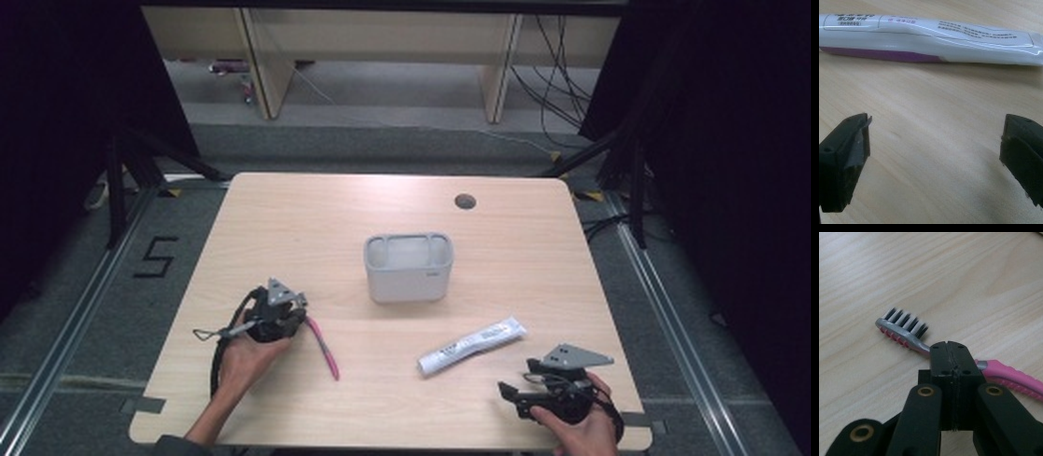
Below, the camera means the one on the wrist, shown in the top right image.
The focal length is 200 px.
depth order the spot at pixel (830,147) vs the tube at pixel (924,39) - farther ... The tube at pixel (924,39)
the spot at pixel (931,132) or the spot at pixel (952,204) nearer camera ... The spot at pixel (952,204)
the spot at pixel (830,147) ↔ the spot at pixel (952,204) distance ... 3 inches
